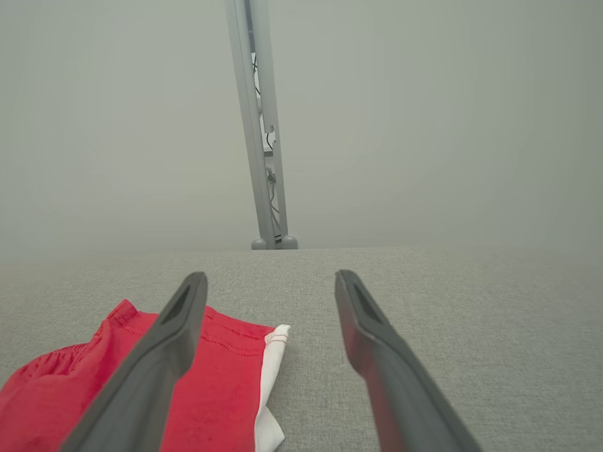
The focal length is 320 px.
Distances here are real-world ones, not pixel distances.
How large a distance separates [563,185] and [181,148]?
0.795 m

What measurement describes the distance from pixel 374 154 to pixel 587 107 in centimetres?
38.7

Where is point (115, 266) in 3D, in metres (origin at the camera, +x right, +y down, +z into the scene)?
(-0.269, 0.060, 0.435)

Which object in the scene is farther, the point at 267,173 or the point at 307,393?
the point at 267,173

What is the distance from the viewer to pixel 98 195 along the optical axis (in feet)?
2.354

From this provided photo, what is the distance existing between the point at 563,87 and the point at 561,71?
0.095 ft

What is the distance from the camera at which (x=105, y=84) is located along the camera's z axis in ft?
2.009

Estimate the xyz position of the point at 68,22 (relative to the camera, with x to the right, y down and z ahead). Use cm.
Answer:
(-45.2, -39.9, 56.3)

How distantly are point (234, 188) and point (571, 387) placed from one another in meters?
0.616

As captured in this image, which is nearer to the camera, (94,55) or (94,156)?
(94,55)

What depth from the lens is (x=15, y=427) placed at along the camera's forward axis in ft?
0.493

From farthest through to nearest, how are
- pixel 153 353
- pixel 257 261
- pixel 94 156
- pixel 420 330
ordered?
pixel 94 156, pixel 257 261, pixel 420 330, pixel 153 353

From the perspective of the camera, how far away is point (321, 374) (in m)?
0.251

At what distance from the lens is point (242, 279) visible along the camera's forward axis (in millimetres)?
383

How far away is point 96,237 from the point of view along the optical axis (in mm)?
767

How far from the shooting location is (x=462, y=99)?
620 mm

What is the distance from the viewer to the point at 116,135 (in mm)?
656

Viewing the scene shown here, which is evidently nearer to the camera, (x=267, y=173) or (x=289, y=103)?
(x=289, y=103)

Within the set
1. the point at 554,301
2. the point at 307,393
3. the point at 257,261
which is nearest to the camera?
the point at 307,393

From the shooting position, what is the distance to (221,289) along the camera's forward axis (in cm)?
36.1

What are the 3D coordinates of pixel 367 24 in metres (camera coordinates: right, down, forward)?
(0.116, -0.354, 0.568)

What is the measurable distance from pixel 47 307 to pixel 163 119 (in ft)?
1.448

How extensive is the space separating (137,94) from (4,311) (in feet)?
1.544
